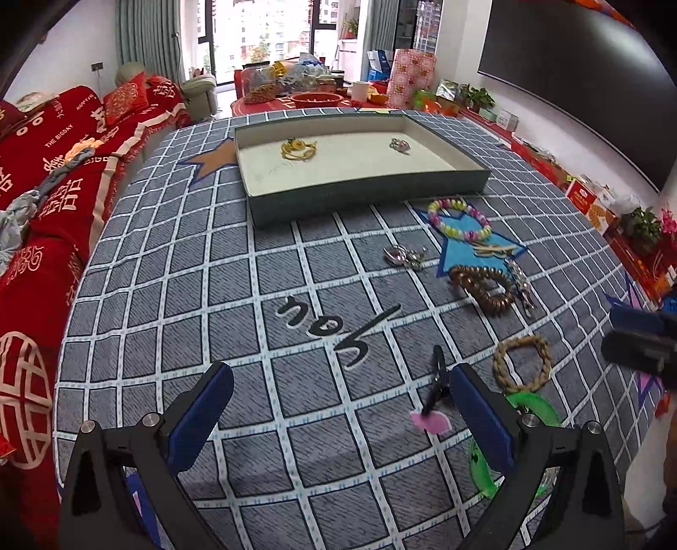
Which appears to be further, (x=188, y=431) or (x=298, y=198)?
(x=298, y=198)

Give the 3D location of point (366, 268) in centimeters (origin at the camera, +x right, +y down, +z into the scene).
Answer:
(1.9, -1.6, 19.6)

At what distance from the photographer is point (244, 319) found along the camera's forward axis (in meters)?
0.164

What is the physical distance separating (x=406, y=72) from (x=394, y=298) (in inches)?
107.57

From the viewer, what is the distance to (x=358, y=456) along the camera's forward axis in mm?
117

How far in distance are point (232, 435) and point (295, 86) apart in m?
1.334

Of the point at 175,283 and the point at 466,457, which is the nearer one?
the point at 466,457

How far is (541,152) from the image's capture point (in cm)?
125.9

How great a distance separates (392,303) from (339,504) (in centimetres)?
13.3

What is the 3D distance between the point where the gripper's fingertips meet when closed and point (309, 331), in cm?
3.9

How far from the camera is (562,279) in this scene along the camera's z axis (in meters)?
0.210

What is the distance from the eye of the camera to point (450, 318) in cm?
17.4

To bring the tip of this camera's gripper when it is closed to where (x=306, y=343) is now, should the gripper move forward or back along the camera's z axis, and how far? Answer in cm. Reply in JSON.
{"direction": "forward", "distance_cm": 2.7}

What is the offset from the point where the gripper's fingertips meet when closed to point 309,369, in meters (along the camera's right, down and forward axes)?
(-0.019, 0.012, 0.017)

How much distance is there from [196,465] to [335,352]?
0.362 ft

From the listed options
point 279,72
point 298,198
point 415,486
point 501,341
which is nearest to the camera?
point 415,486

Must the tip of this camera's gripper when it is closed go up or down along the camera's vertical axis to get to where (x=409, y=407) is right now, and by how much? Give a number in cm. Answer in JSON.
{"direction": "down", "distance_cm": 3.3}

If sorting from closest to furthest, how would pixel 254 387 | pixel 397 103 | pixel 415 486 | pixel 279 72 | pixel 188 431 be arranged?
pixel 188 431
pixel 415 486
pixel 254 387
pixel 279 72
pixel 397 103

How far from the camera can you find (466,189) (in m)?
0.277

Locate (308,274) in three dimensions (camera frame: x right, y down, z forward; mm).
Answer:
(-24, -11, 189)

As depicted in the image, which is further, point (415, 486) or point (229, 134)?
point (229, 134)

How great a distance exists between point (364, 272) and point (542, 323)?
162 mm

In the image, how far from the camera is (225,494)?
97 mm

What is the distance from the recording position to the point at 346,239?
0.700 ft

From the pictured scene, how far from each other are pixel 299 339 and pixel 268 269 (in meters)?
0.062

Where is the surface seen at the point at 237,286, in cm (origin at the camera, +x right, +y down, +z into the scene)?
(-7.6, -0.2, 18.0)

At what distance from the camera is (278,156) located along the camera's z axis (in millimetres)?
299
